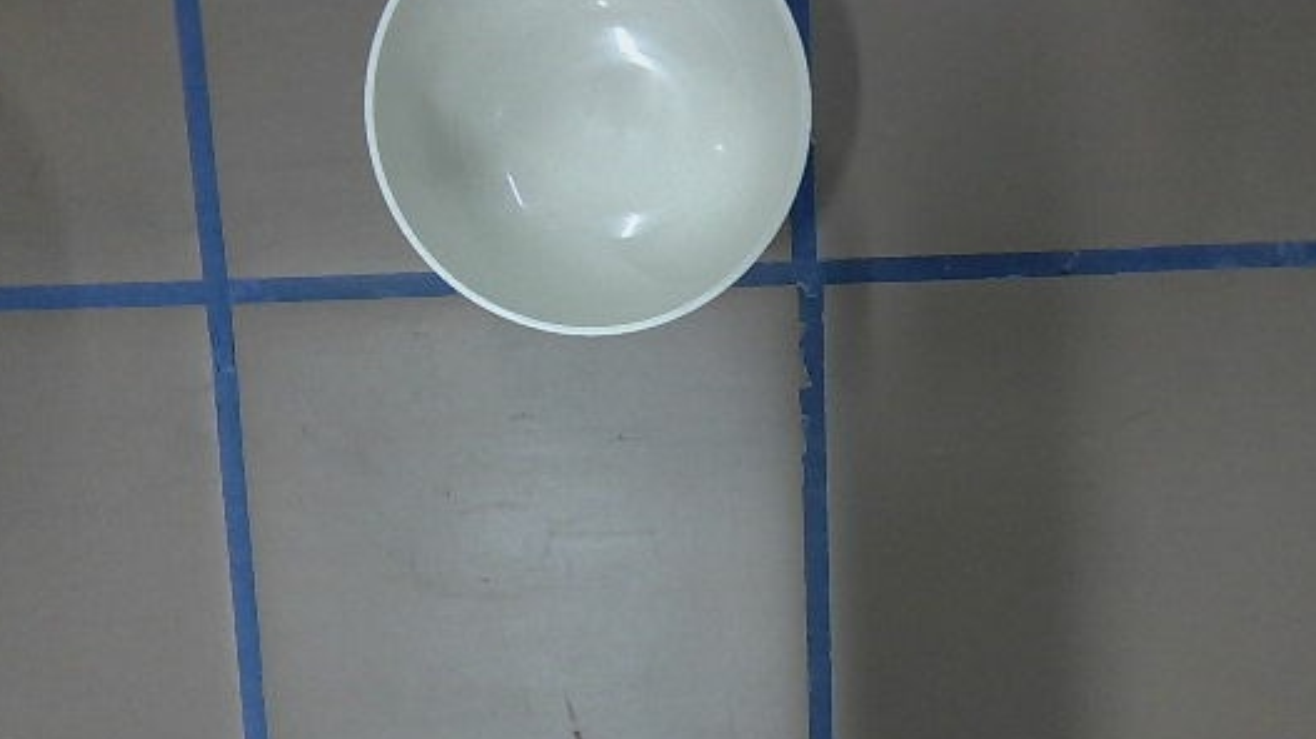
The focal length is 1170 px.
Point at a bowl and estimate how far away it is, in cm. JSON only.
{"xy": [588, 73], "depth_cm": 45.8}
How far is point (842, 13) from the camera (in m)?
0.45
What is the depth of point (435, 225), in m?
0.43
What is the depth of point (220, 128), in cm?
46.8
